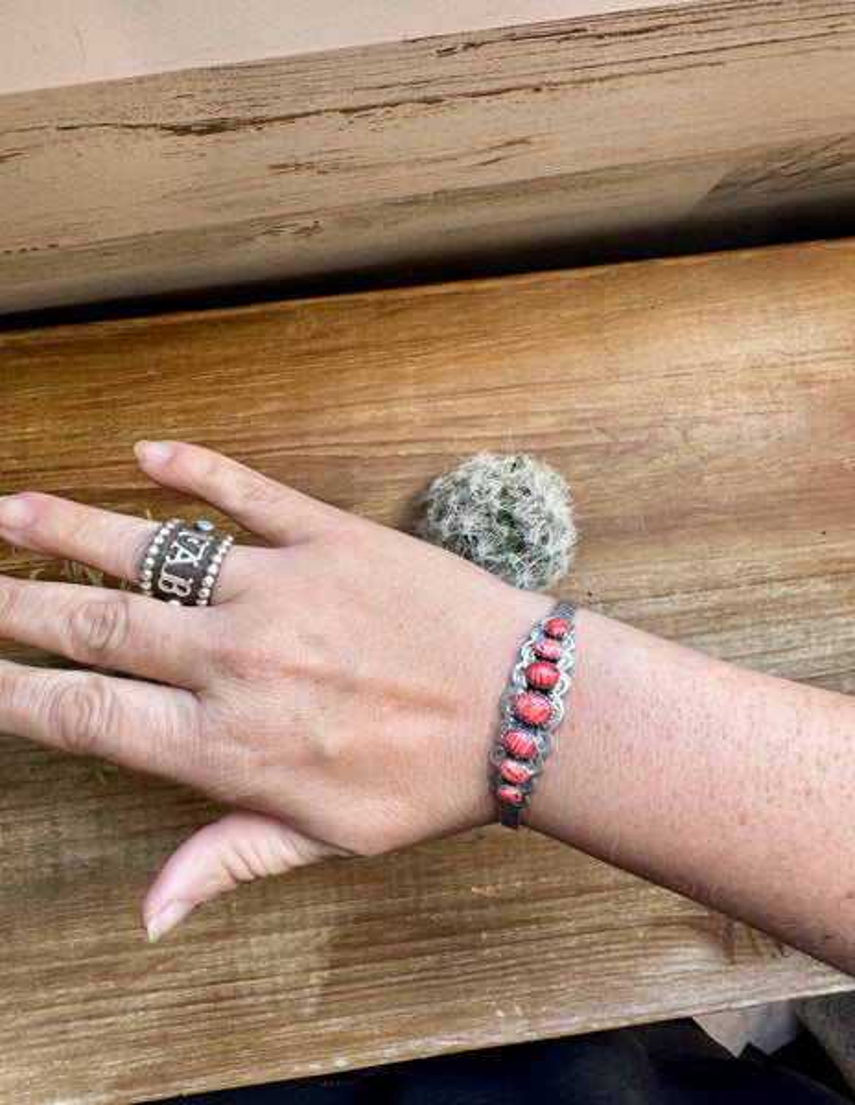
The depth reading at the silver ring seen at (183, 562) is 30.8 centimeters.
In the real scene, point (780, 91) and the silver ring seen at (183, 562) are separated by 17.9 centimeters, point to point.
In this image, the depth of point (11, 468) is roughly 34.2 centimeters.
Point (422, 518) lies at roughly 34.4 centimeters from the camera.
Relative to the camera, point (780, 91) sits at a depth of 31.3 centimeters.
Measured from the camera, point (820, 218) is 38.8 centimeters away.
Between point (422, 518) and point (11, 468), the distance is 10.7 centimeters.
